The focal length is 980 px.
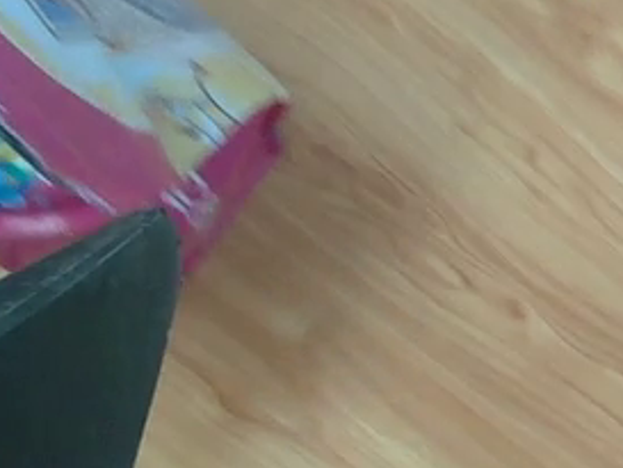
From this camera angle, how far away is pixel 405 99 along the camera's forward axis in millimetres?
515

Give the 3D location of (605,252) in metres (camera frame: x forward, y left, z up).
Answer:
(0.516, -0.159, -0.010)

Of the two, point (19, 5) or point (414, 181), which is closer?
point (19, 5)

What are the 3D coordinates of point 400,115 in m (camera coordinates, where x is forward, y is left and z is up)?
(0.513, -0.048, 0.063)

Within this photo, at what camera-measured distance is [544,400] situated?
49.8 centimetres

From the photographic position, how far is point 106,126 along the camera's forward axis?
0.786 feet

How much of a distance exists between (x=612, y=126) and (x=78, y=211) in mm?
362

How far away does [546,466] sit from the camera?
49.3 cm

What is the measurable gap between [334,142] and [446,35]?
0.288ft

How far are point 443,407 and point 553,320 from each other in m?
0.073

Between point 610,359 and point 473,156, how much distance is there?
0.422 feet

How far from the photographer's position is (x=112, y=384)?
0.420 feet

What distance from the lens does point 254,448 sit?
0.477 meters

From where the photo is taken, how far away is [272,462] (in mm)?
476

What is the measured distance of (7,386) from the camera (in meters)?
0.103

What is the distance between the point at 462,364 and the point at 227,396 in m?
0.115

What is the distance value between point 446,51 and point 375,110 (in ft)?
0.175

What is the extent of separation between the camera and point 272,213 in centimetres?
49.5

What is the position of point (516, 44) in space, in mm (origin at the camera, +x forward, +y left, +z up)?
(529, -114, 105)
